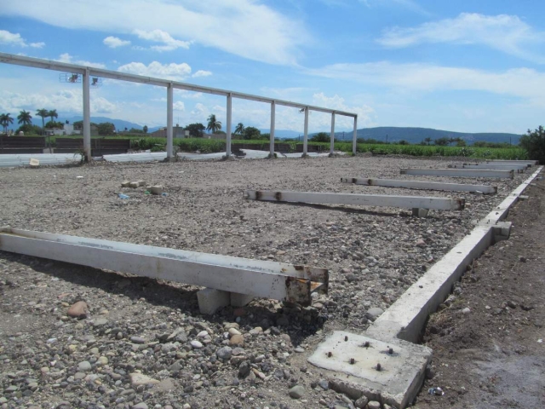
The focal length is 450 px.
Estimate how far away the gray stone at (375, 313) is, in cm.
297.1
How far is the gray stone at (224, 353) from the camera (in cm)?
236.1
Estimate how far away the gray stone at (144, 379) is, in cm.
213.9
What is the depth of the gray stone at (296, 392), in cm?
205.9
